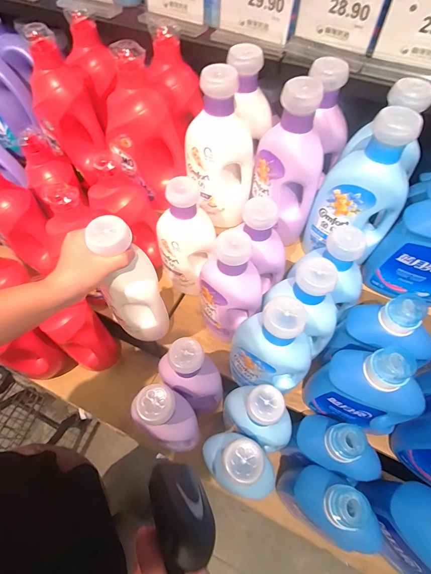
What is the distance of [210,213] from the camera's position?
731 millimetres

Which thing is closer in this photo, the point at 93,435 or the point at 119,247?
the point at 119,247

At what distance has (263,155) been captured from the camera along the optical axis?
60.9cm

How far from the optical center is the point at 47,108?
68.1 cm

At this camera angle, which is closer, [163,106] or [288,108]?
[288,108]

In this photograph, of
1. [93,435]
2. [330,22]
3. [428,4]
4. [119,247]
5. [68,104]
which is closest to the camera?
[119,247]

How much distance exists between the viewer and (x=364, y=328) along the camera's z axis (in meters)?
0.594

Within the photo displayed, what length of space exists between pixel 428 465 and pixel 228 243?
0.540 metres

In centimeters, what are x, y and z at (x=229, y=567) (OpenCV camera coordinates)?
(5.5, 108.3, 122.6)

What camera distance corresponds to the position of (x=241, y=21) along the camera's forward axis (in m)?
0.624

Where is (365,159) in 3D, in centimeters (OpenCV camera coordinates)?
(24.5, -20.8, 52.1)

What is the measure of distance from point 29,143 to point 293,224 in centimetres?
58.2

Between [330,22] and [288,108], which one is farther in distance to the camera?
[330,22]

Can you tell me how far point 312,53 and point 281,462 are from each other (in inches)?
34.78

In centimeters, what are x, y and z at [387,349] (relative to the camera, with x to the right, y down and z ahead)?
(26.3, 9.7, 48.7)

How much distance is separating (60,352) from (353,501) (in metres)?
0.699

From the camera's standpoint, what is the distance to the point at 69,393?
850 millimetres

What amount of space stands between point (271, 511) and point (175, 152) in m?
1.347

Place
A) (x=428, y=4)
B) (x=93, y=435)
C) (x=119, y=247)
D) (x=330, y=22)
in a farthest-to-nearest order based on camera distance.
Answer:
(x=93, y=435) → (x=330, y=22) → (x=428, y=4) → (x=119, y=247)

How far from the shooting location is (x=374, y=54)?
57.3 centimetres

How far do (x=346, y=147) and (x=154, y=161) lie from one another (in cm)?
39.9

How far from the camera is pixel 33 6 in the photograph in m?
0.780

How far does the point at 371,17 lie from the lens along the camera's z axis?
54.1cm
